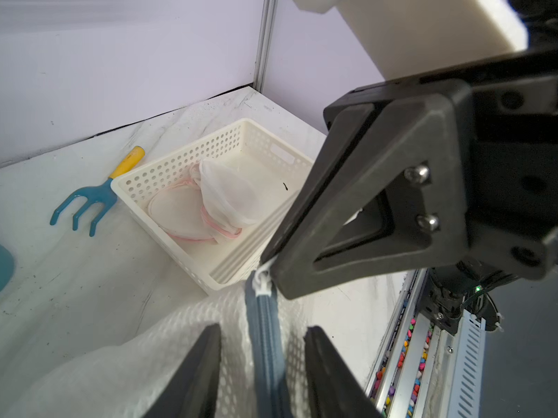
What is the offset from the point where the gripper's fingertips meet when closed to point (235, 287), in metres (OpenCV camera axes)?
(-0.013, -0.018, 0.003)

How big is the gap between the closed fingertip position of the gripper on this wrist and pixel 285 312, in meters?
0.01

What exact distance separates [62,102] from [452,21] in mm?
623

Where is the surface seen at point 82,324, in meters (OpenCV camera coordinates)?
(-0.271, 0.149, 0.310)

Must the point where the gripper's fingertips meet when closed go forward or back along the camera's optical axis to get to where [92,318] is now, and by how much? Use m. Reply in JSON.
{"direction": "forward", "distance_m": 0.221}

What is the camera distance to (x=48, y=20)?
36.8 cm

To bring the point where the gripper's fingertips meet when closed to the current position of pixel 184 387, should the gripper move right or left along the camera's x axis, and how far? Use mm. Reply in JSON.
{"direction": "left", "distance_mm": 21}

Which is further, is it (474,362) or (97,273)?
(474,362)

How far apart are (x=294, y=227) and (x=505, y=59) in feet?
0.28

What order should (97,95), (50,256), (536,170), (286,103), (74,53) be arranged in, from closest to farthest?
(536,170), (50,256), (74,53), (97,95), (286,103)

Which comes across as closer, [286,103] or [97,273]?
[97,273]

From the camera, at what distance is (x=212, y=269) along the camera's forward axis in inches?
15.85

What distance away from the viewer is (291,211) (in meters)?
0.10

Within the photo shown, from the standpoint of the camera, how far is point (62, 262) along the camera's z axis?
0.35 metres

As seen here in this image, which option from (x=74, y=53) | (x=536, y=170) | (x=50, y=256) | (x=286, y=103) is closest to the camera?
(x=536, y=170)

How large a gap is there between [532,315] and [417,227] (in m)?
0.66

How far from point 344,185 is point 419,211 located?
33 mm

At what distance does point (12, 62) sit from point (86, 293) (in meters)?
0.38

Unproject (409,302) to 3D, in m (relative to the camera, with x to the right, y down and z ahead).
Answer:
(0.247, 0.167, 0.463)

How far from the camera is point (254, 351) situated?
7.8cm

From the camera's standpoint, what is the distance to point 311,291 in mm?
96

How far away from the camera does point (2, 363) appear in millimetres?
266

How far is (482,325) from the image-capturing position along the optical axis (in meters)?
0.47

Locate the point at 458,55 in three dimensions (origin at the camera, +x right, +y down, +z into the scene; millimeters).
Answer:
(64, -52, 87)

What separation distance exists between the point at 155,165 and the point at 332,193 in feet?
1.35

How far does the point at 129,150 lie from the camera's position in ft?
1.72

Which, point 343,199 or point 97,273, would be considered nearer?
point 343,199
